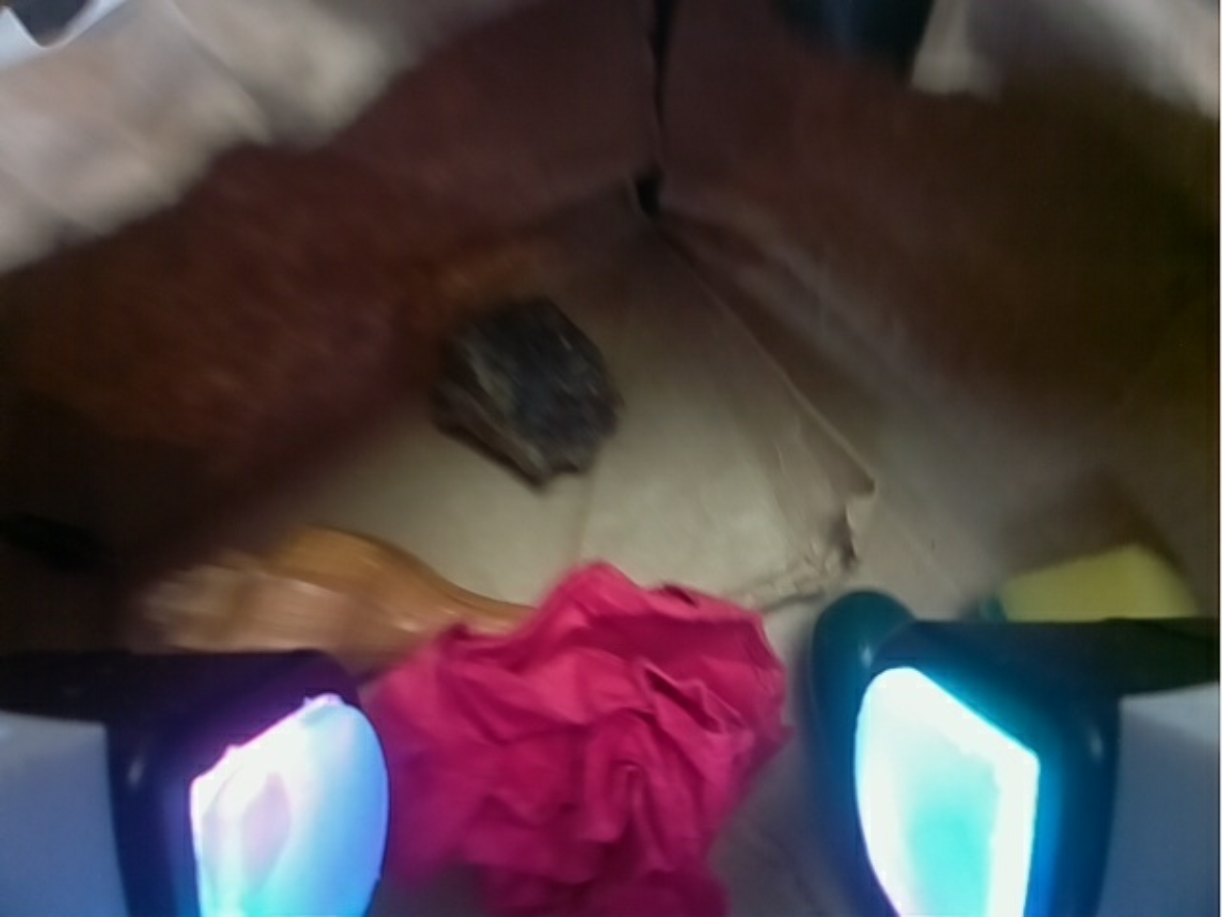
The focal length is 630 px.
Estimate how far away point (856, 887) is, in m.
0.108
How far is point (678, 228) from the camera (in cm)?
14.6
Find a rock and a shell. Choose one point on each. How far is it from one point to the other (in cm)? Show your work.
Rock: pixel (527, 386), depth ≈ 12.2 cm
Shell: pixel (314, 587), depth ≈ 10.6 cm
Offset across the image ≈ 5.0 cm
Depth offset = 12.2 - 10.6 = 1.6 cm
Distance = √(offset across the image² + depth offset²) = √(5.0² + 1.6²) = 5.2 cm
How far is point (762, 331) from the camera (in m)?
0.142
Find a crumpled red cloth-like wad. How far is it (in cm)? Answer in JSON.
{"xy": [592, 734], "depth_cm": 8.2}
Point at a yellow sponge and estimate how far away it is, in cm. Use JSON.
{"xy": [1100, 579], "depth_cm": 10.6}
